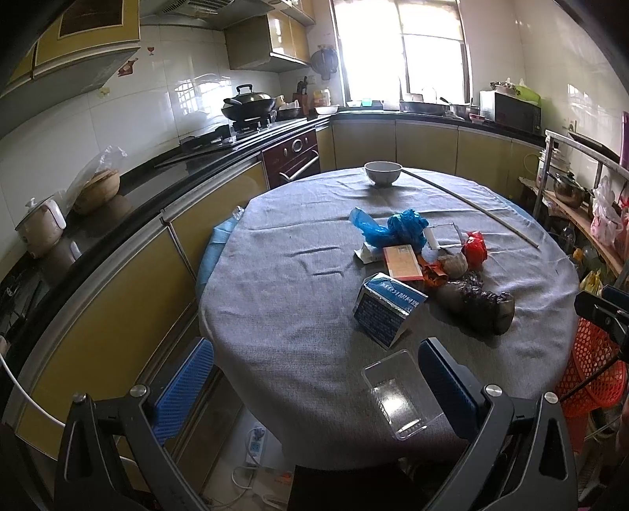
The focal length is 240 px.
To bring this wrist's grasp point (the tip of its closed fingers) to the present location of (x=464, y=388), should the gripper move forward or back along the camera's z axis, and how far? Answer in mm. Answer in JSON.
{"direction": "back", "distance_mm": 66}

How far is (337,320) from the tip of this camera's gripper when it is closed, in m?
0.202

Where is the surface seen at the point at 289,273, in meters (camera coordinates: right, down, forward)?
(-0.041, 0.005, 0.417)

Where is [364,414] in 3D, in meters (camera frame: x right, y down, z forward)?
(0.054, 0.153, 0.221)

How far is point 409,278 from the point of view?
11.94 inches

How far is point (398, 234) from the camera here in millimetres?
369

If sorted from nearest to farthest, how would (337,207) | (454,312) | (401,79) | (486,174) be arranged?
1. (454,312)
2. (337,207)
3. (486,174)
4. (401,79)

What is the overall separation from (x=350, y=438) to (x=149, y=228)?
47.5 centimetres

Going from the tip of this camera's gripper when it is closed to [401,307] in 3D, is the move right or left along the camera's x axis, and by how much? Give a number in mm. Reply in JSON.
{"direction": "right", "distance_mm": 102}

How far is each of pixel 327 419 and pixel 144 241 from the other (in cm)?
42.9

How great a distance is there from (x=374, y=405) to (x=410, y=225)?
27.1 centimetres

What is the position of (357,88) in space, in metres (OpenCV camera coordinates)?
(0.392, -1.624, 1.683)

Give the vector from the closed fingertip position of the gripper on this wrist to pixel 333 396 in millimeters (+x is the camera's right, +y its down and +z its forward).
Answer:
(23, 104, 111)

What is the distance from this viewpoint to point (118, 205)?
0.444 metres

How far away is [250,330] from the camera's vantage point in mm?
329

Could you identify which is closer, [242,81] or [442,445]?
[442,445]

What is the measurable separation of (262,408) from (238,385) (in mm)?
50

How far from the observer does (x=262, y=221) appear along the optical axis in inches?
22.90

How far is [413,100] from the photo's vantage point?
152.8 centimetres

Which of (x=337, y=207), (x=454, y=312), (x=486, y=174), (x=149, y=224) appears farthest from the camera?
(x=486, y=174)

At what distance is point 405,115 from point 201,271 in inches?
59.21

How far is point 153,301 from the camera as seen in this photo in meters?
0.407

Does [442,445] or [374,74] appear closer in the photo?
[442,445]

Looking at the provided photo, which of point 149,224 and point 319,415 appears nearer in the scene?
point 319,415

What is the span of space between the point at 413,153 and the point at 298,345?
1.531 metres

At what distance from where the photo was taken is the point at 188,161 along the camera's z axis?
2.138 ft

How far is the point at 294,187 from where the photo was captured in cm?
74.4
